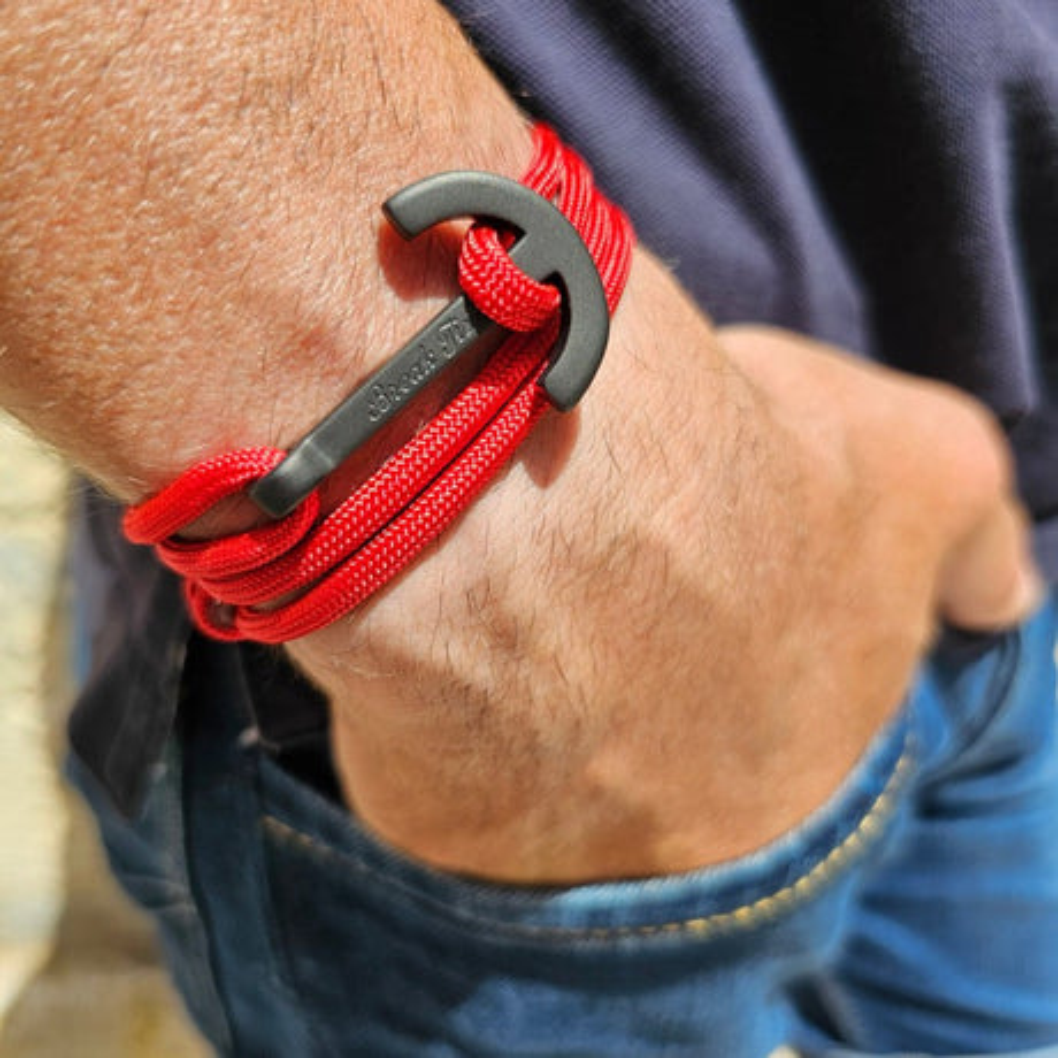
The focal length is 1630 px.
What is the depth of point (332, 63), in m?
0.170
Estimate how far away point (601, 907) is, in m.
0.219
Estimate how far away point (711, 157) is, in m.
0.222
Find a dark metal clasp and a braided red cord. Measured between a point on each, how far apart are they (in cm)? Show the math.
Dark metal clasp: pixel (458, 325), depth ≈ 17.8 cm
Braided red cord: pixel (410, 472), depth ≈ 17.9 cm
Gap in the image plane ≈ 1.7 cm
Depth gap = 17.9 − 17.8 = 0.1 cm
Straight-line distance = √(gap in the image plane² + depth gap²) = √(1.7² + 0.1²) = 1.7 cm
